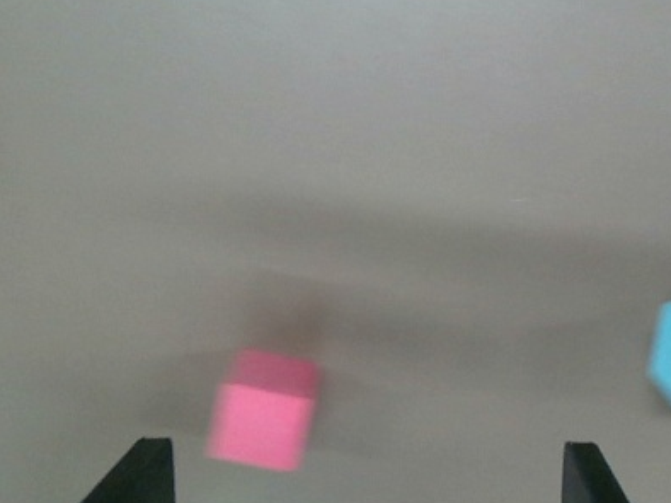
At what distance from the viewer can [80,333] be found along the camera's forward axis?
53.8 centimetres

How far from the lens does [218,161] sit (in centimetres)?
49.5

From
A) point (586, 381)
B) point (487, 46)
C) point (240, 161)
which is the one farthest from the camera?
point (586, 381)

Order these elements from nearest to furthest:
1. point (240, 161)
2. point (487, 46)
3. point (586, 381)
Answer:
1. point (487, 46)
2. point (240, 161)
3. point (586, 381)

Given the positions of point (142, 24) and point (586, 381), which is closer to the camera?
point (142, 24)

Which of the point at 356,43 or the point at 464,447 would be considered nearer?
the point at 356,43

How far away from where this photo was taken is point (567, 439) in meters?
0.54

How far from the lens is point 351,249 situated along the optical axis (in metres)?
0.51

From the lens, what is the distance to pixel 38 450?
568mm

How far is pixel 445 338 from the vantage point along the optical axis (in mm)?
525

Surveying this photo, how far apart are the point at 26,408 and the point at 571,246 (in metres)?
0.45

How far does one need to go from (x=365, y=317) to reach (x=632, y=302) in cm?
21.4

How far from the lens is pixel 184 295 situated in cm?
52.5

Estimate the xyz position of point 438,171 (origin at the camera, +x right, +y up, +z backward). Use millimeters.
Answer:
(78, 60, -488)

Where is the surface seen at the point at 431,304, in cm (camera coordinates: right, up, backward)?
(7.6, -4.1, -51.7)

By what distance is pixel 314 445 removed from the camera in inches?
21.88

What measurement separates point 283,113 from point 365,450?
0.922 ft

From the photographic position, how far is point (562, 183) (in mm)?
485

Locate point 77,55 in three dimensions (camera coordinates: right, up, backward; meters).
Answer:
(-0.181, 0.139, -0.479)

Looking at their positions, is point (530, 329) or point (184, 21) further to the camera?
point (530, 329)

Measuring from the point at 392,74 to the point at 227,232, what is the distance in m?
0.17

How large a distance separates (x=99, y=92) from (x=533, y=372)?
1.292 feet

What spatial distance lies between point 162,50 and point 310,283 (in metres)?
0.20
